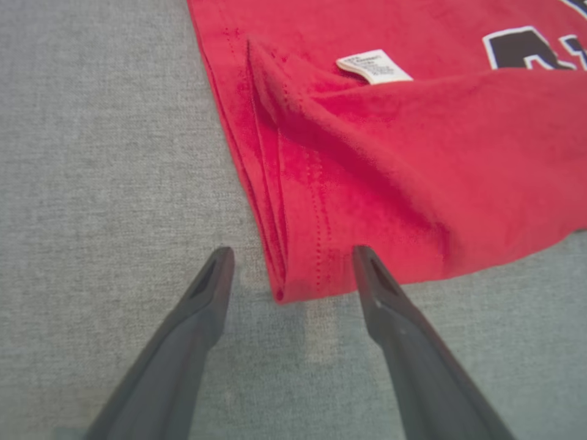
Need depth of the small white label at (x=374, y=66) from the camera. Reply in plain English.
Looking through the camera, the small white label at (x=374, y=66) is about 13.9 cm away.
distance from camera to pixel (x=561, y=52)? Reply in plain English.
From the viewpoint of this photo, pixel (x=561, y=52) is 15.8 cm away.
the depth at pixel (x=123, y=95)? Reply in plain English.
As far as I can tell, pixel (x=123, y=95) is 13.0 cm from the camera.
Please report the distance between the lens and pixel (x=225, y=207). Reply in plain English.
Measured from the camera, pixel (x=225, y=207) is 12.5 cm away.
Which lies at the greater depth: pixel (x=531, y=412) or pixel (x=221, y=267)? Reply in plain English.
Of pixel (x=531, y=412) and pixel (x=221, y=267), the more remote from the camera is pixel (x=531, y=412).
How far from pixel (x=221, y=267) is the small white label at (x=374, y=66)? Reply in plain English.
The small white label at (x=374, y=66) and pixel (x=221, y=267) are 11.5 cm apart.
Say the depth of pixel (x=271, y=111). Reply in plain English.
Measured from the camera, pixel (x=271, y=111) is 12.1 cm away.
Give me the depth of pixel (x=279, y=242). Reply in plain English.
Looking through the camera, pixel (x=279, y=242) is about 12.0 cm away.
